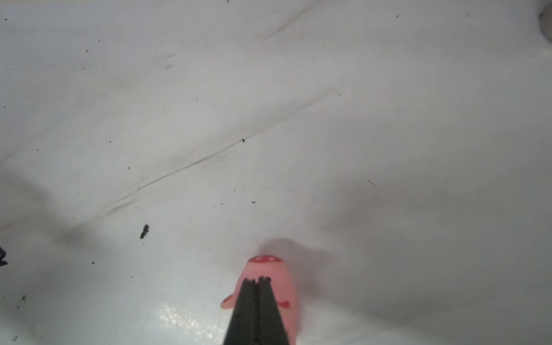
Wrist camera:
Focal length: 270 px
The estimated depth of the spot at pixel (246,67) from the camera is 157 mm.
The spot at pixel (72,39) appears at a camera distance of 192 mm.
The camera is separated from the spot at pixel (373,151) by 140 mm.
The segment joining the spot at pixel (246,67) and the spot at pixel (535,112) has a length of 142 mm.
